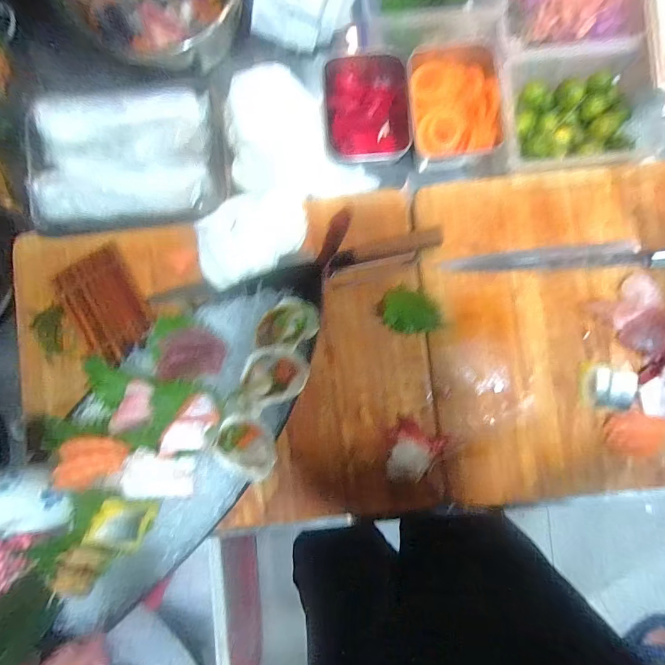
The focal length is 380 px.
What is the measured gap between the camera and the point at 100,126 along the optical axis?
0.454 m

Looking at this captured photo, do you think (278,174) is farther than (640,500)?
No

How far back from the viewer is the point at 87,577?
1.240ft

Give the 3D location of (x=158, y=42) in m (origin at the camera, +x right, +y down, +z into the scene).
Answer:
(-0.221, -0.368, 0.488)

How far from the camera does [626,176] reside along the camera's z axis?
1.475ft

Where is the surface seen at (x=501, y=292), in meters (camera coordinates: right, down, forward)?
(0.199, -0.047, 0.453)

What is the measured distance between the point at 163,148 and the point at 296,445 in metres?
0.385

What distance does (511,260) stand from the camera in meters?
0.454

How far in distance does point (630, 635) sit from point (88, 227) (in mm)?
1777

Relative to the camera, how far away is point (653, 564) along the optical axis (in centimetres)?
120.5

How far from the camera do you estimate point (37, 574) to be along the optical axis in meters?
0.369

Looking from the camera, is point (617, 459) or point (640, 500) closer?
point (617, 459)

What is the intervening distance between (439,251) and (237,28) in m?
0.385

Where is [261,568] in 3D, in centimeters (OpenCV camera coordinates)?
(-23.5, 78.5, 127.9)

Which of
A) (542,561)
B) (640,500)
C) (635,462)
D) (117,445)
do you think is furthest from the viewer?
(640,500)

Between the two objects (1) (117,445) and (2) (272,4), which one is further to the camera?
(2) (272,4)

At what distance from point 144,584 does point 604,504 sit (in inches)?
56.64

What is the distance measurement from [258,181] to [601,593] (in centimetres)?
158.4

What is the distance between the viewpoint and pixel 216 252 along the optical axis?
0.432 meters

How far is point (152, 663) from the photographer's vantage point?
92.2 centimetres

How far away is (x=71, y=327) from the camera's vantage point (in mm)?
462

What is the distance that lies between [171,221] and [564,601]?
71.8cm

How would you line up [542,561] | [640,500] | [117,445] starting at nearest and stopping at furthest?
[117,445] → [542,561] → [640,500]
